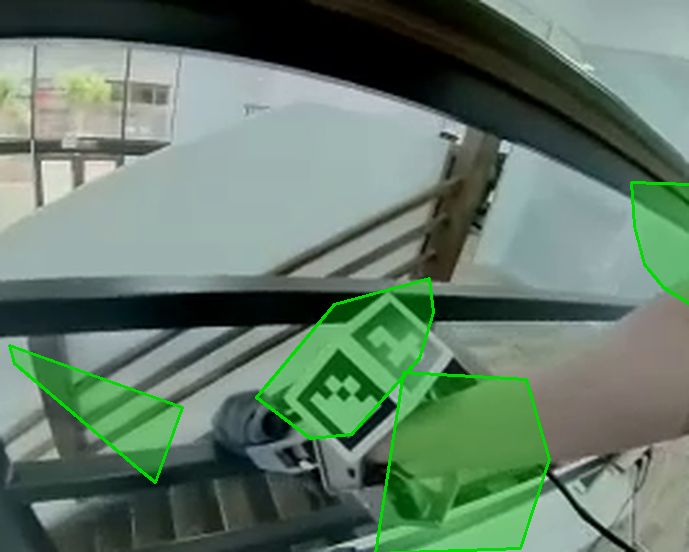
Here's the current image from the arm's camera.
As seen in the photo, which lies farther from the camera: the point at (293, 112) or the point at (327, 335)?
the point at (327, 335)
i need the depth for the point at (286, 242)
1.91 m
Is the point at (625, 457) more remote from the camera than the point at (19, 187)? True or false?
false
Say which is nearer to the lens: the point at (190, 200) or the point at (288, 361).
the point at (190, 200)
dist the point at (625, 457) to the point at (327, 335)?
1.55 m
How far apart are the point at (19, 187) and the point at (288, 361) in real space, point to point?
6.97 m
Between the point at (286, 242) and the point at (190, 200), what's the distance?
0.48 m
